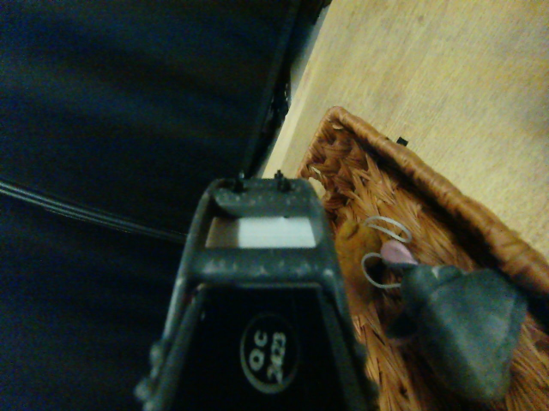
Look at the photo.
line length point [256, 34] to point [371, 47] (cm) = 22.8
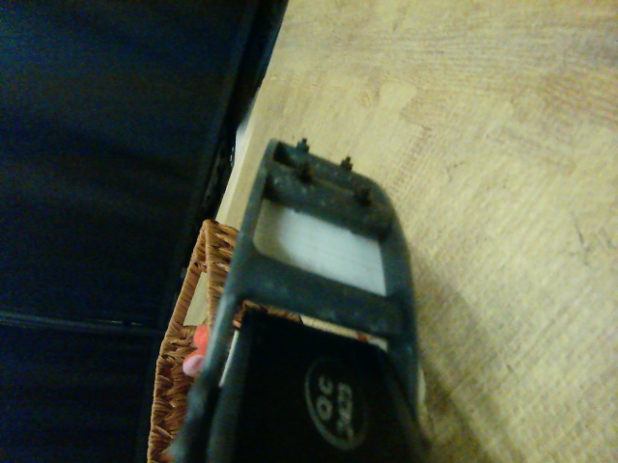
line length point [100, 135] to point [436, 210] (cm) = 54.4
